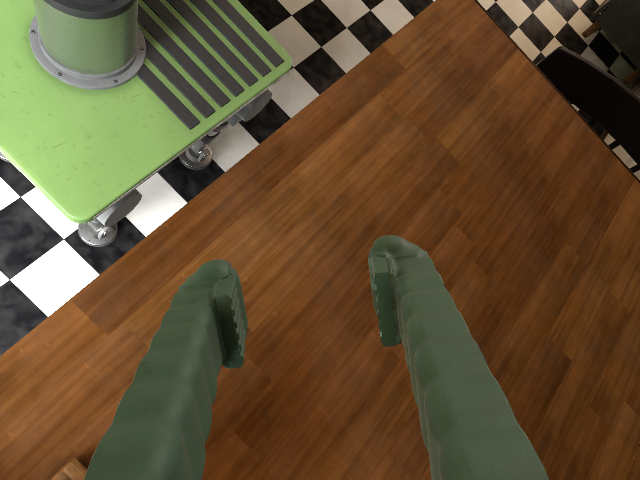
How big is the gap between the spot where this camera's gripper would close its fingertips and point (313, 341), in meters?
0.251

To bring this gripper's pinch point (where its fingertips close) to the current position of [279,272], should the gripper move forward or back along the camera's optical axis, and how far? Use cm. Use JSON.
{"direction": "forward", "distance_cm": 24.7}

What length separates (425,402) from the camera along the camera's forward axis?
0.115 m

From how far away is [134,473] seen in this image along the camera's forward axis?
101mm

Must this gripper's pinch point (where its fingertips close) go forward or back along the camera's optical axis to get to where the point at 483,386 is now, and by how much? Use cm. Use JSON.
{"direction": "back", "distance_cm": 12.1}

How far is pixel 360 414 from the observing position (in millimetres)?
469

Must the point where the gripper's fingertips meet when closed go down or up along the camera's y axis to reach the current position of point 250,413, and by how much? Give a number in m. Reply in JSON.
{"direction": "down", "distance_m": 0.128}

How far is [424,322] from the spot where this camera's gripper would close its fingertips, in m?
0.092

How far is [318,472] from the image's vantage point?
1.442 feet

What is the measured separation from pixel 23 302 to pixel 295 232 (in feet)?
3.361

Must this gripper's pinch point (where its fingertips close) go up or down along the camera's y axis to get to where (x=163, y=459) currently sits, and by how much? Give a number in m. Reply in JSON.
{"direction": "down", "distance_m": 0.023}

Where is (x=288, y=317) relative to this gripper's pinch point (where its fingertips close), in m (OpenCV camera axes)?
(-0.024, 0.049, 0.237)

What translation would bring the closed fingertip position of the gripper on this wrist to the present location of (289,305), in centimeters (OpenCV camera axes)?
(-2.3, 3.8, 24.1)

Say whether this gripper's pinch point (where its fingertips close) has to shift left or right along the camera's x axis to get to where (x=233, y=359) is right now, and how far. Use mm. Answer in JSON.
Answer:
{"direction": "left", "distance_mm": 29}

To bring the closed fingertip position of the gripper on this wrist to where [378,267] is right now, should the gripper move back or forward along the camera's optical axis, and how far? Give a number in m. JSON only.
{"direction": "back", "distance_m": 0.031}

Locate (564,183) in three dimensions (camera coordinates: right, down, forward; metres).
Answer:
(0.332, -0.077, 0.666)

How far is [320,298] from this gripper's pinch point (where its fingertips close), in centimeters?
25.7

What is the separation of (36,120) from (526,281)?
82.5 centimetres

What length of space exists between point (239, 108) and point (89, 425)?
2.479ft

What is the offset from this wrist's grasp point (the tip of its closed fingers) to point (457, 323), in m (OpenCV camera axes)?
(0.047, 0.000, -0.087)
